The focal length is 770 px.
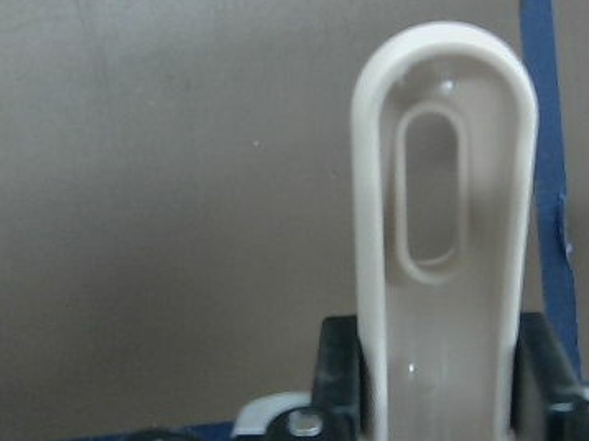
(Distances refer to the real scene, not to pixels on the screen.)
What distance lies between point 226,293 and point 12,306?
0.211 ft

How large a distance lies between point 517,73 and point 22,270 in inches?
6.66

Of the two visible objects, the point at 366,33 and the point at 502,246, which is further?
the point at 366,33

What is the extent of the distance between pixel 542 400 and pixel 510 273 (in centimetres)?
2.7

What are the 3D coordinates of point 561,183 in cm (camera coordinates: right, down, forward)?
(8.0, -1.1, 22.3)

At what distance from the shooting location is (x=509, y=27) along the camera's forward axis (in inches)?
8.51

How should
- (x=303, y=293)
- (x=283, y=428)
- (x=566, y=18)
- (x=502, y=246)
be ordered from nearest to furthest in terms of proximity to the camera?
(x=283, y=428)
(x=502, y=246)
(x=566, y=18)
(x=303, y=293)

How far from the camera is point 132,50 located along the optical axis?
227 mm

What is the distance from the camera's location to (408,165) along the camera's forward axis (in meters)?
0.22

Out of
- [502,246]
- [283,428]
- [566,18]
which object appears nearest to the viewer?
[283,428]

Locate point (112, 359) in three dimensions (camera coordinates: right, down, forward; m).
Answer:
(-0.055, 0.042, 0.246)

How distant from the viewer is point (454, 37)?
125 millimetres

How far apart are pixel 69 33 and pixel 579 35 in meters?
0.15

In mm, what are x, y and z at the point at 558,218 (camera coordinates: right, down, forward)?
(79, 0, 224)

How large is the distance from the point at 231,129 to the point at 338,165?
0.03m

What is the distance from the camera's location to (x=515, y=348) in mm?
143

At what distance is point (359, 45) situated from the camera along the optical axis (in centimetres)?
22.1

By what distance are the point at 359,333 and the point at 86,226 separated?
0.12 m

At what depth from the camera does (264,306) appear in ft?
0.78

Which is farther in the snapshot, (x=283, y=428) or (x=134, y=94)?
(x=134, y=94)

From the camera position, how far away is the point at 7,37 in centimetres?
23.0

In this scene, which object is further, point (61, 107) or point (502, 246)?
point (61, 107)

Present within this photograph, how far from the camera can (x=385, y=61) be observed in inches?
4.94
